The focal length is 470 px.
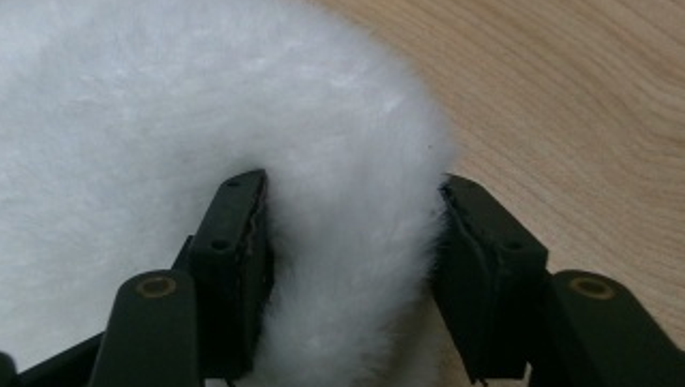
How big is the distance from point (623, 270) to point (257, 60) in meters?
0.102

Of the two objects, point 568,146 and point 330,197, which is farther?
point 568,146

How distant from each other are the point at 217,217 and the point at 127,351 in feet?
0.098

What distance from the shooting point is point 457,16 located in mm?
125

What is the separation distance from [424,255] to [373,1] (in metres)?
0.073

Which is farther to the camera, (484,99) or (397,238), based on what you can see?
(484,99)

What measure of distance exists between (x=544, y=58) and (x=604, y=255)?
5.2 centimetres

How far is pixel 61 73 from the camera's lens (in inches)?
4.00

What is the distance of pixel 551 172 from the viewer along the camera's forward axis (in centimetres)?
12.2

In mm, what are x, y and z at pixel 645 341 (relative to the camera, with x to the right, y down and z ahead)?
(37, 18, 60)

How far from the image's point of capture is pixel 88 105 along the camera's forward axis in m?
0.100

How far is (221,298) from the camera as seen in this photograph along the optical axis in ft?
0.234

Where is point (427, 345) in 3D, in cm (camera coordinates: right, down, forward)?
(1.7, 3.0, 9.5)

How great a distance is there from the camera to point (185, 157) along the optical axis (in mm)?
99

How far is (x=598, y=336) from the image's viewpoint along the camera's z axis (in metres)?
0.060

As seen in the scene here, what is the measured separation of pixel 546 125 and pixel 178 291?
10.0 cm

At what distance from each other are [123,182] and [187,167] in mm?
14

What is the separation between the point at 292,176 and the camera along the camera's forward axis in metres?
0.099

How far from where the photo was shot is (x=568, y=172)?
12.2 cm

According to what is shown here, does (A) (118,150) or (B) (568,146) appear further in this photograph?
(B) (568,146)

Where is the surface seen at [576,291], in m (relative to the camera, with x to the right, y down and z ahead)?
(0.033, 0.014, 0.069)
